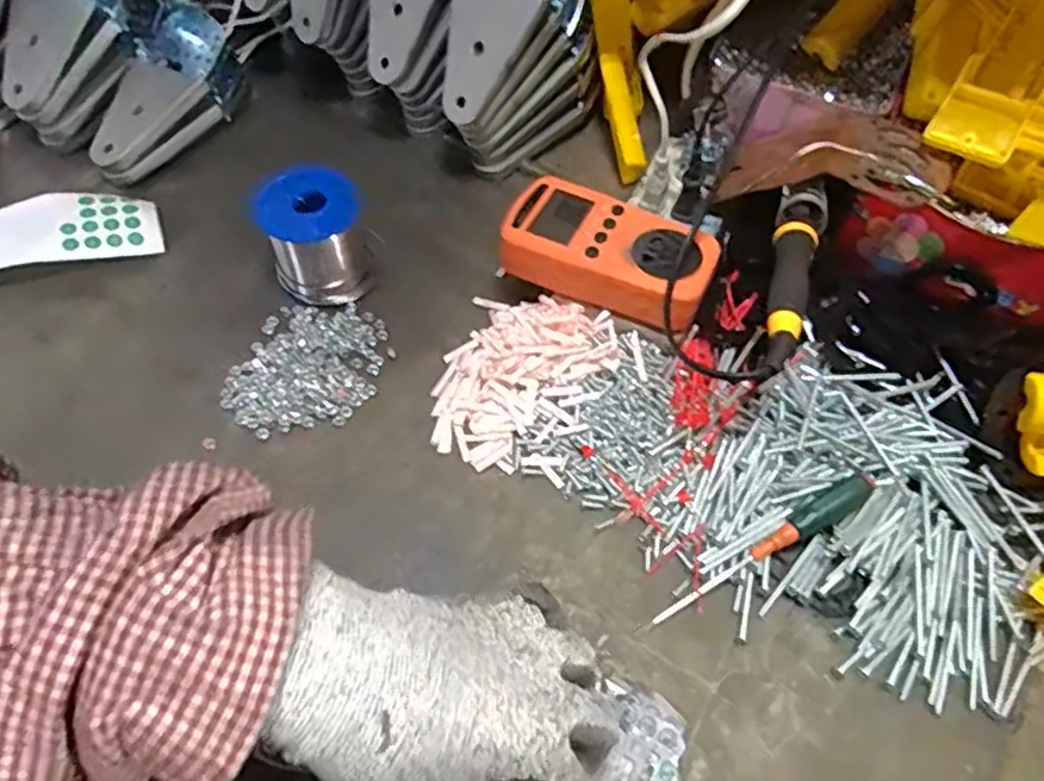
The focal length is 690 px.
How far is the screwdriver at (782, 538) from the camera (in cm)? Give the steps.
Edges: (652, 620), (871, 495)
Real size across the line of sight ~ 13.4 cm
Size in the image = sqrt((871 - 652)**2 + (620 - 495)**2) = 252 px
Distance from the camera = focal length * real size / size in the image = 690 * 13.4 / 252 = 36.7 cm
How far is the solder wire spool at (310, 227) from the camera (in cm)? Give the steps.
Edges: (310, 164), (311, 305)
Real size across the line of sight ~ 9.3 cm
Size in the image = sqrt((311 - 310)**2 + (305 - 164)**2) = 141 px
Distance from the camera = focal length * real size / size in the image = 690 * 9.3 / 141 = 45.5 cm
